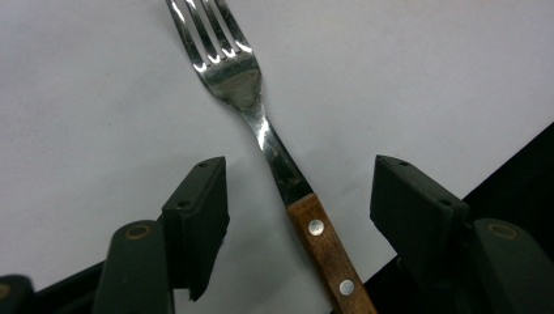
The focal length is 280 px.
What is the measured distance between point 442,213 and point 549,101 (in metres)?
0.13

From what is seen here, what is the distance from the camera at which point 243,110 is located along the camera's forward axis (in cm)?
11.6

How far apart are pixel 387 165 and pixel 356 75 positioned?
0.06m

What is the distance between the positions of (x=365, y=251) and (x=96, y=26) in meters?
0.14

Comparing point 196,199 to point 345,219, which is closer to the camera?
point 196,199

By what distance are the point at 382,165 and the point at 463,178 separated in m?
0.07

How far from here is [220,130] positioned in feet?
0.38

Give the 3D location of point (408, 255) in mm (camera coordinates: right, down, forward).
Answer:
(36, 27, 77)

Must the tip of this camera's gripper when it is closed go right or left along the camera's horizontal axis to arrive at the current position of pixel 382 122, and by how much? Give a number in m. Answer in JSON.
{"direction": "right", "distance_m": 0.037}

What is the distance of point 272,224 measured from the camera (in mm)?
117

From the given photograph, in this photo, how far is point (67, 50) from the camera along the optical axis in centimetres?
10.9

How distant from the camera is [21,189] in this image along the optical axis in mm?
104

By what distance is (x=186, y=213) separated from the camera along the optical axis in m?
0.06

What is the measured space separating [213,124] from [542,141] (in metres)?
0.17

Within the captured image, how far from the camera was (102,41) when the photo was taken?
0.363ft

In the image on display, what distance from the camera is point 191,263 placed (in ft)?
0.21

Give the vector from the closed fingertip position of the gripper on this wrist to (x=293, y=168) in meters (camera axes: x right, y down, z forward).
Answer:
(-0.003, -0.003, 0.003)

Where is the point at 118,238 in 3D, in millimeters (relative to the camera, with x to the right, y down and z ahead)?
(-33, 17, 59)

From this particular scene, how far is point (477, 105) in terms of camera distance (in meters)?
0.13

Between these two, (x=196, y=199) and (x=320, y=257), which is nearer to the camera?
(x=196, y=199)

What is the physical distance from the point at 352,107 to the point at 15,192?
0.444ft

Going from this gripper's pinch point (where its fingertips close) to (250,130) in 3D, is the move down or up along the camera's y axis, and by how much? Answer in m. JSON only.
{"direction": "up", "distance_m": 0.019}

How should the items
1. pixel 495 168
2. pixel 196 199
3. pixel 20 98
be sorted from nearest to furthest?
1. pixel 196 199
2. pixel 20 98
3. pixel 495 168

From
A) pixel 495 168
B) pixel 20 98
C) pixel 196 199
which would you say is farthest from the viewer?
pixel 495 168

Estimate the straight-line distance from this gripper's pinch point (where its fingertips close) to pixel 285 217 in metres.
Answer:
0.02

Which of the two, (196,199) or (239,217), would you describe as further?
(239,217)

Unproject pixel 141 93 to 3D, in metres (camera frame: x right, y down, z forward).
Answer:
(-0.054, -0.025, 0.112)
